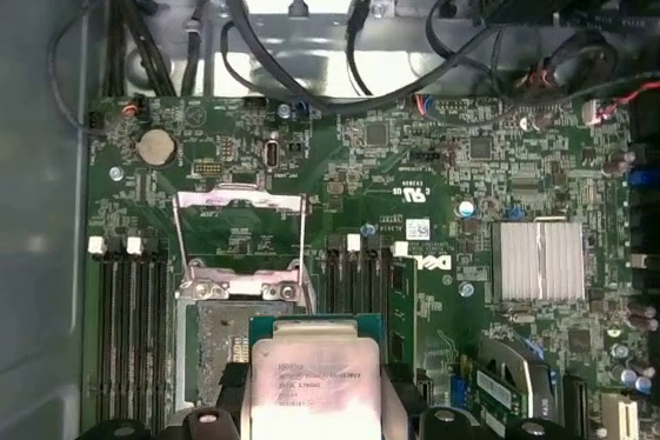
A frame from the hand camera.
The Euclidean distance from the finned heatsink at x=539, y=260 to the cpu cover at x=239, y=198 measures 0.16 m.
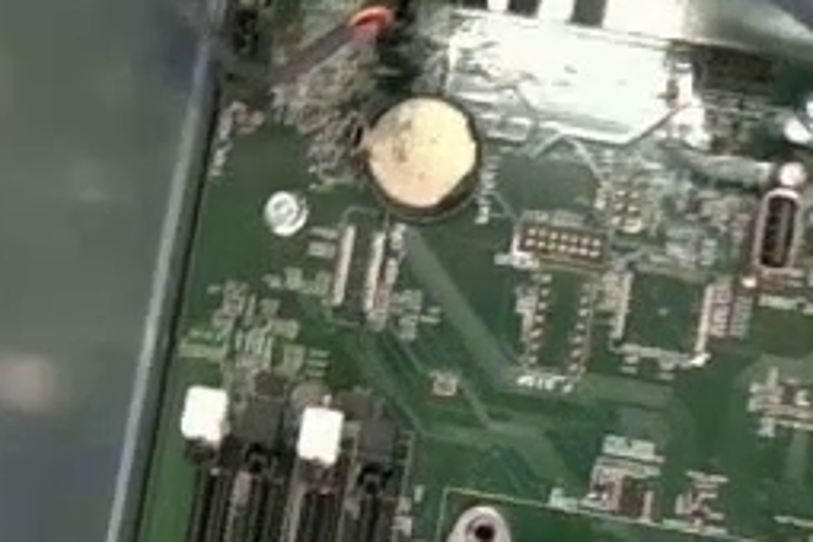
The Euclidean distance from the green circuit board at x=795, y=365 to the round coin battery at x=419, y=151 measures 0.08 m.
